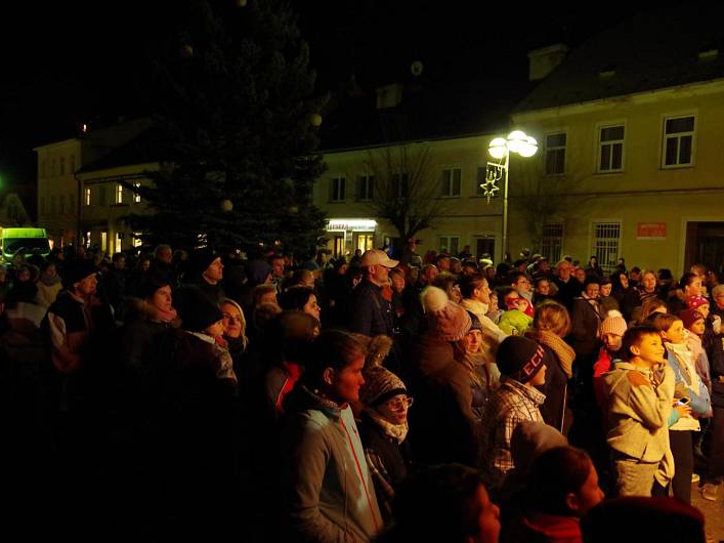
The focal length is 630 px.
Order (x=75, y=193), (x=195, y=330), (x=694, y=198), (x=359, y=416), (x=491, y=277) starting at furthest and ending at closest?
(x=75, y=193) > (x=694, y=198) > (x=491, y=277) > (x=195, y=330) > (x=359, y=416)

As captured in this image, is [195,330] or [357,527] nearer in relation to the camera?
[357,527]

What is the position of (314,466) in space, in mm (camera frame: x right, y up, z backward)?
(-197, -817, -2615)

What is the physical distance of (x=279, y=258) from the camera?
36.8 ft

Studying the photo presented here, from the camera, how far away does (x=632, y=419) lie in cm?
425

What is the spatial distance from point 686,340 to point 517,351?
121 inches

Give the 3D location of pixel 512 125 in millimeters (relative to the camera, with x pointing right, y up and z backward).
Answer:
(6365, 6173, -26639)

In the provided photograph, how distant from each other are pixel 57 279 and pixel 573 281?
8793 mm

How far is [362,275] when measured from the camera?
7.23 meters

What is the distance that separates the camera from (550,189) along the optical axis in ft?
83.1

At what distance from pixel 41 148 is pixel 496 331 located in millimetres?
63246

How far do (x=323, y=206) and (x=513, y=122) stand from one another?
12881 millimetres

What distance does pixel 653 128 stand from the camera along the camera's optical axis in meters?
22.5

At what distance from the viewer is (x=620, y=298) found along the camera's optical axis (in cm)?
1136

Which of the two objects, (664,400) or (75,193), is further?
(75,193)

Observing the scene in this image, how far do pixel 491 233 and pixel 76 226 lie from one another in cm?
3988

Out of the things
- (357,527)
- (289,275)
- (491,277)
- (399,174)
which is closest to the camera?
(357,527)

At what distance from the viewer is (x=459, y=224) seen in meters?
29.4

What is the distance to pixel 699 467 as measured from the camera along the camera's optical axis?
21.4ft

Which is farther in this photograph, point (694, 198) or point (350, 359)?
point (694, 198)

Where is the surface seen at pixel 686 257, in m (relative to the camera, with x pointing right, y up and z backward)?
(11.21, 0.48, -21.90)

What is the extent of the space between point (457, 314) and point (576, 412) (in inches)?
149

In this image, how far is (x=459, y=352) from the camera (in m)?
4.65
